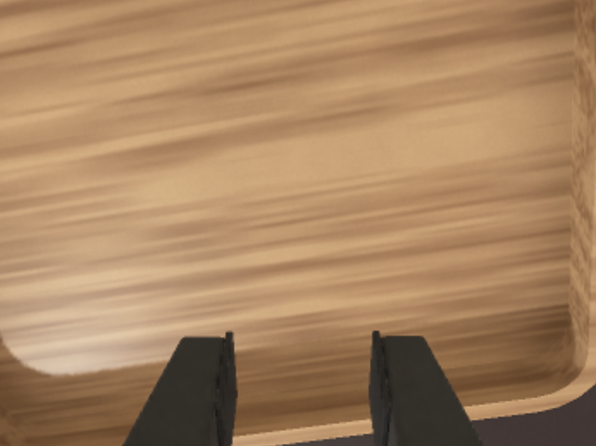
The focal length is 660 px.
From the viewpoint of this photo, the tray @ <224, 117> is 182 mm away.
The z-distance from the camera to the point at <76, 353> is 228 mm.
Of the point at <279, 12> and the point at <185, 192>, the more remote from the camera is the point at <185, 192>.
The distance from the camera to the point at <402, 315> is 218 mm.
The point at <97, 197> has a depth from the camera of 196 mm.
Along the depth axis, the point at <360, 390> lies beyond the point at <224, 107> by 49 mm.
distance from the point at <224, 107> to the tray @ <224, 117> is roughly 3 mm
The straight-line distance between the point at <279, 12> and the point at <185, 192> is 59 mm.
